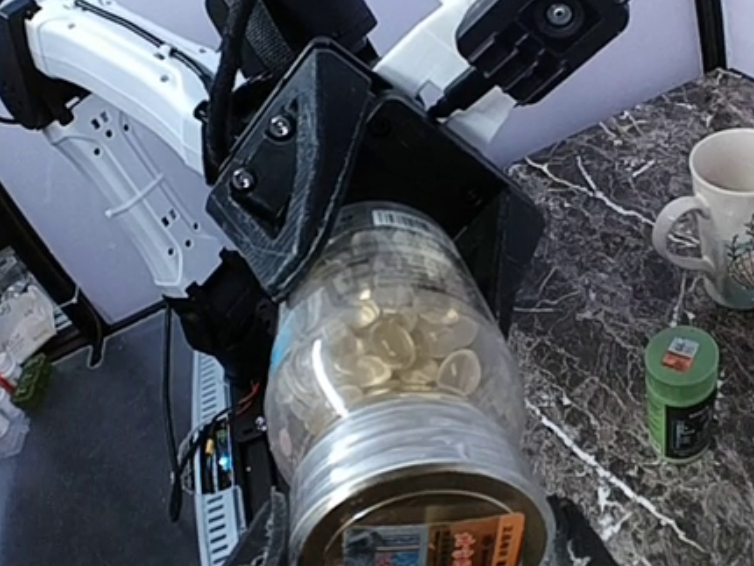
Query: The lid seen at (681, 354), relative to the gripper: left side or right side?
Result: Right
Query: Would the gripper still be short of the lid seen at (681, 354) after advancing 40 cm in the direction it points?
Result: No
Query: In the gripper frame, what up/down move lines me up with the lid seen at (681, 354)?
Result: 14.1 cm down
